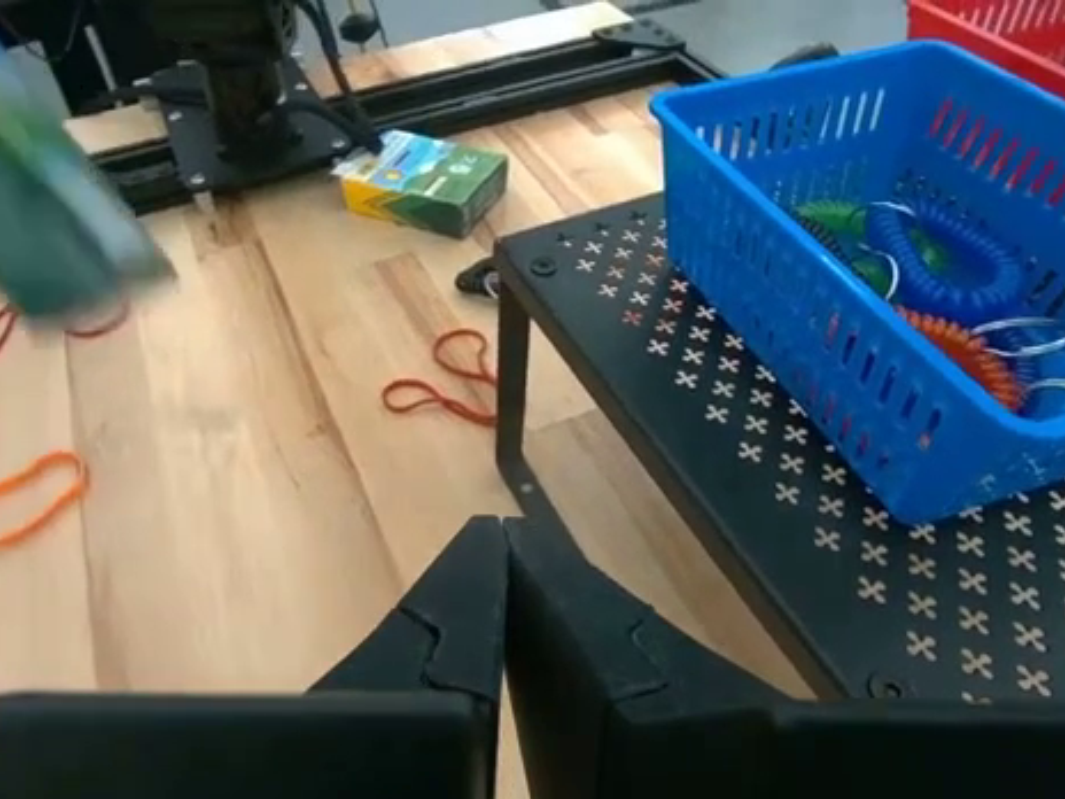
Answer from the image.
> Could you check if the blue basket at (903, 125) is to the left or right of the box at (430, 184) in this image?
Right
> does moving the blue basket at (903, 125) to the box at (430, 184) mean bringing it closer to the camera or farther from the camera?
Farther
